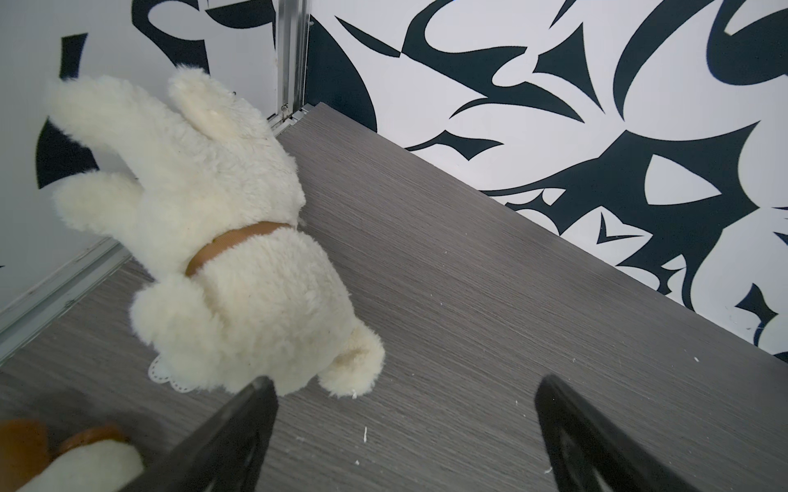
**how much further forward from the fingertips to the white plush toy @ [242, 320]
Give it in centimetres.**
about 5.7 cm

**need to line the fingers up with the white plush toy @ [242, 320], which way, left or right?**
left

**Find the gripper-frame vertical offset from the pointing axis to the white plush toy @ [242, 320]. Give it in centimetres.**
down 2.1 cm

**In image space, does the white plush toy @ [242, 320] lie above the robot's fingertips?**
yes

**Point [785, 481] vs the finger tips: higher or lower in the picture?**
lower

